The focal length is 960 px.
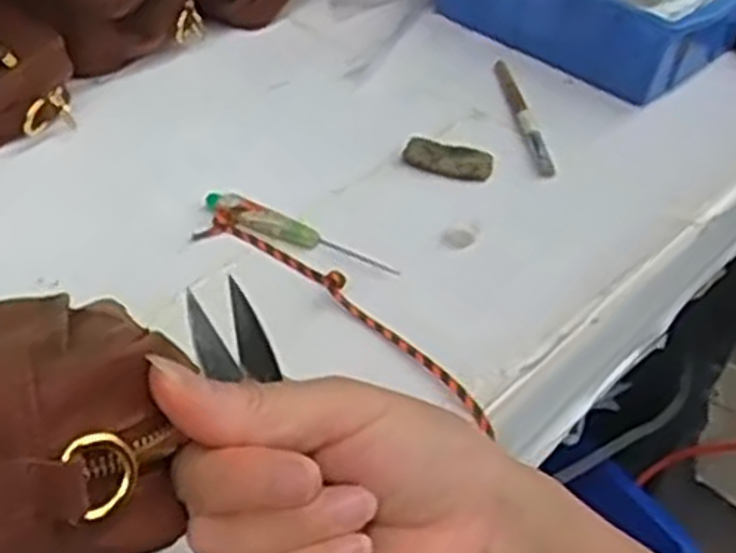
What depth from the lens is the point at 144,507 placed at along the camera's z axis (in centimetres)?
25.0

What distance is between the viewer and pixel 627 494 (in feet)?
3.630

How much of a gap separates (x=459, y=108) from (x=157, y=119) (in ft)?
0.653

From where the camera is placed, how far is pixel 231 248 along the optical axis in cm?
51.7

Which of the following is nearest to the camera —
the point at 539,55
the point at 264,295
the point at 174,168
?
the point at 264,295

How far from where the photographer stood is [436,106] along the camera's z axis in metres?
0.652

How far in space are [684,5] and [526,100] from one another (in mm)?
118

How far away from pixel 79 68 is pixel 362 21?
0.212 meters

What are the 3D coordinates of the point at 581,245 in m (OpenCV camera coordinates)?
(0.121, -0.017, 0.571)

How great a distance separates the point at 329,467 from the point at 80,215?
1.020ft

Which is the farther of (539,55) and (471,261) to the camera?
(539,55)

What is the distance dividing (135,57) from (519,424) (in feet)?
1.154

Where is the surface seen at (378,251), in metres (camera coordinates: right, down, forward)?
(0.004, -0.013, 0.520)

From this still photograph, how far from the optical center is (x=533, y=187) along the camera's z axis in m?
0.592

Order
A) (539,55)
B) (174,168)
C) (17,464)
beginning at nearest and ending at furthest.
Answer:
1. (17,464)
2. (174,168)
3. (539,55)

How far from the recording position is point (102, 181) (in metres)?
0.549

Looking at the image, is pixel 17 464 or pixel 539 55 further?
pixel 539 55

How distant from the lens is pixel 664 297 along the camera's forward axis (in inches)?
23.11

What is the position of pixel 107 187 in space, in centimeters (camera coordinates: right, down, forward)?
(-15.1, -5.1, 54.7)

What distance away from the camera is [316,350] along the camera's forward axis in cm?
48.3

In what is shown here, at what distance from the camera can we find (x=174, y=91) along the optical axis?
62.6 centimetres
